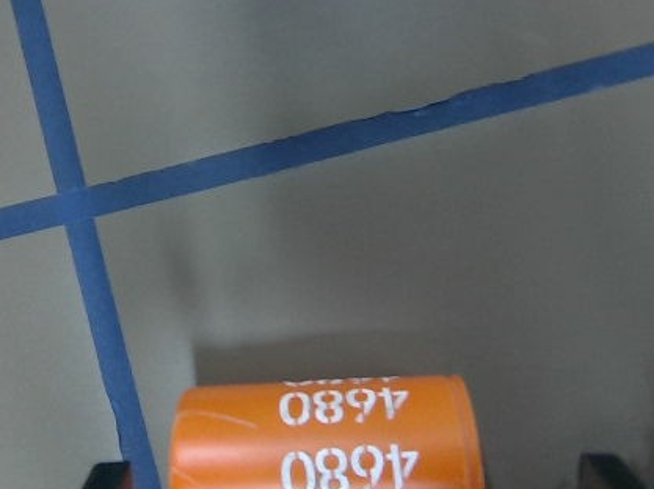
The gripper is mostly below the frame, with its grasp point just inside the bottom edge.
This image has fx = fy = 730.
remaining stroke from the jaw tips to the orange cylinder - 1 inch
